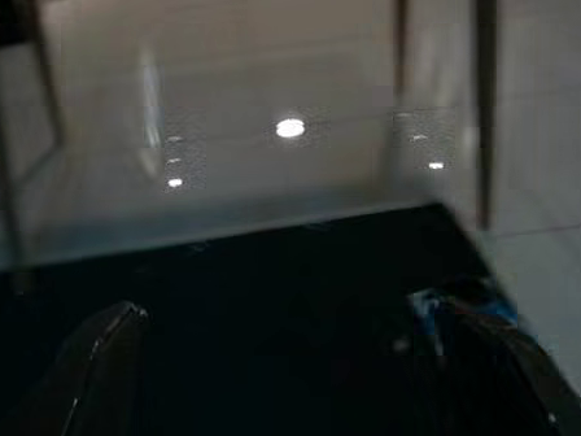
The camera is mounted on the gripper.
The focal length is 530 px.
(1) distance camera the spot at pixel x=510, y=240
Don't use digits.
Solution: One thousand one hundred thirty millimetres
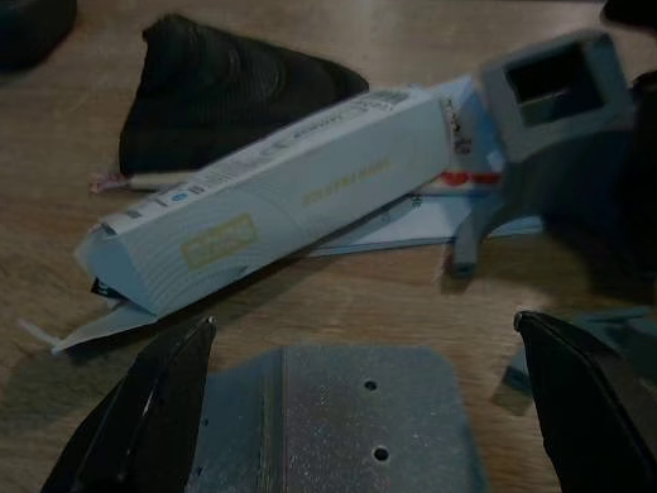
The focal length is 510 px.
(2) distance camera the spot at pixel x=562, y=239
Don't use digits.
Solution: One hundred seventy-seven millimetres
